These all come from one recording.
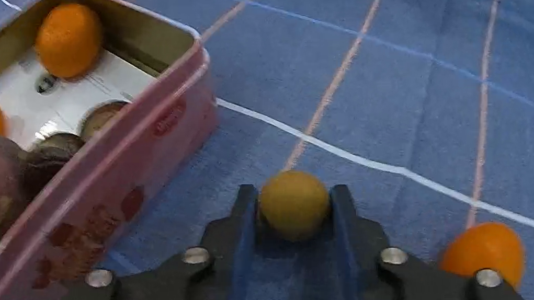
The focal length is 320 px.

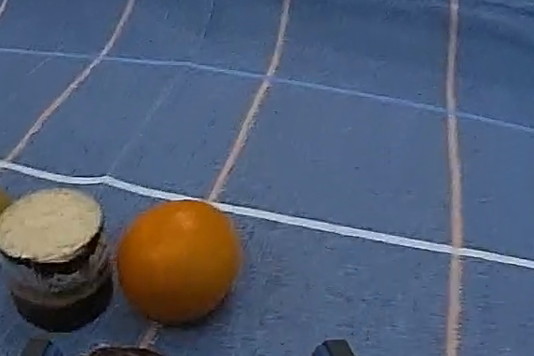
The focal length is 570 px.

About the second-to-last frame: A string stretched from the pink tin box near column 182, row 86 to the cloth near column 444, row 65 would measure 6.2 inches.
